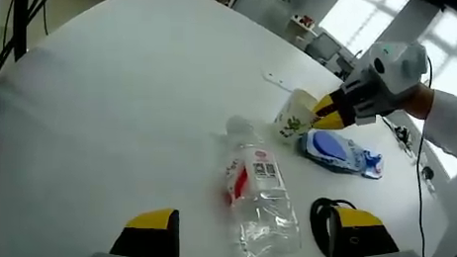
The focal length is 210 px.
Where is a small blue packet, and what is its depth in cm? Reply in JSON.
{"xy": [332, 151], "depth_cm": 42.6}
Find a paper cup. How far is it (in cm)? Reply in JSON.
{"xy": [295, 119], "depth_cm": 32.8}
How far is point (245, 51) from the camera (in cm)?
57.8
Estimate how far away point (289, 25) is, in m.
3.422
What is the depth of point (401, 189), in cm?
60.9
